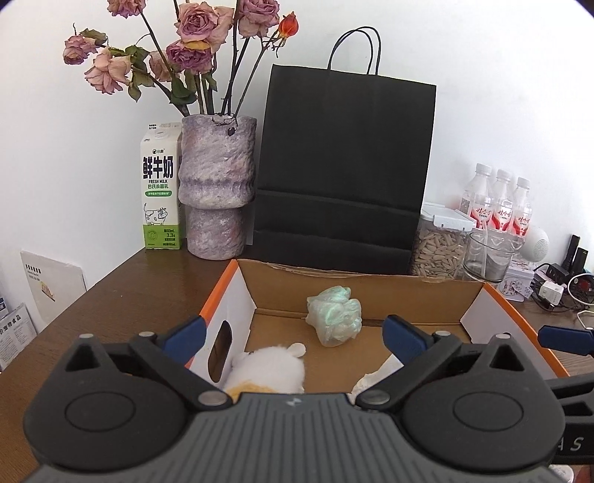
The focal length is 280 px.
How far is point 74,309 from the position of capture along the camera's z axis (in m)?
0.282

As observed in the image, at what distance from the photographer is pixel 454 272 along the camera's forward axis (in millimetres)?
436

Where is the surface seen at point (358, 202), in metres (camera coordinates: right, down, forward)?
(0.096, -0.070, 0.409)

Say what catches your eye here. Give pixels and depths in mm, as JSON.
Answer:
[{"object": "green wad", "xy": [334, 316], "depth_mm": 274}, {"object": "box", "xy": [472, 287], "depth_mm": 311}]

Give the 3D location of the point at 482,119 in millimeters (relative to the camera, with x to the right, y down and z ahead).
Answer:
(384, -265, 425)

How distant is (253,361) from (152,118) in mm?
538

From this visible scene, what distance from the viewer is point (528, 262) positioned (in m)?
0.468

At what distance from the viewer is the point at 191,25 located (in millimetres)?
241

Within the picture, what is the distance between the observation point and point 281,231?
437 mm

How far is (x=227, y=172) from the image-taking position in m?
0.403

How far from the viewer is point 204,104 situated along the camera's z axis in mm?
373

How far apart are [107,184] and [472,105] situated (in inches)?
32.79

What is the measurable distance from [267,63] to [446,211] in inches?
16.92

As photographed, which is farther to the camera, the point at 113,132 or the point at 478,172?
the point at 113,132

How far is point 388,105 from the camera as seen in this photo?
0.352m

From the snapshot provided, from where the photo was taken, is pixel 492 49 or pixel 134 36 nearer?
pixel 492 49

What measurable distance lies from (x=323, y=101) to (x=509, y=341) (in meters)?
0.387

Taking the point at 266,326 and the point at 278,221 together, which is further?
the point at 278,221
